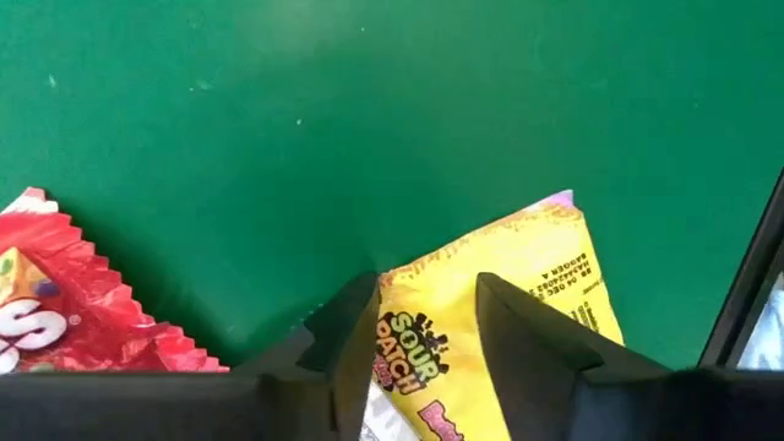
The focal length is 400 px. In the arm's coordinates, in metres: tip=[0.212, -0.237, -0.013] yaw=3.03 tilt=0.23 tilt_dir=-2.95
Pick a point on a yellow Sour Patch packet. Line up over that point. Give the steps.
Yellow Sour Patch packet: at (461, 305)
Spot straight below the gripper: (431, 293)
Gap right in the picture: about 0.009 m
Gap up in the picture: about -0.004 m
Picture right, in the arm's axes = (cos(yaw), sin(yaw)) = (cos(3.03), sin(3.03)) = (-0.994, 0.111)
Picture up, in the arm's axes = (-sin(yaw), cos(yaw)) = (-0.111, -0.994)
Move = gap right * picture right + gap up * picture up = 0.009 * (-0.994, 0.111) + (-0.004) * (-0.111, -0.994) = (-0.009, 0.005) m
Goal = tip + move = (0.212, -0.237) + (-0.009, 0.005) = (0.203, -0.232) m
Length of the move = sqrt((-0.009)^2 + 0.005^2) = 0.010 m
Lined up already (within 0.02 m)? 0.010 < 0.02, so yes
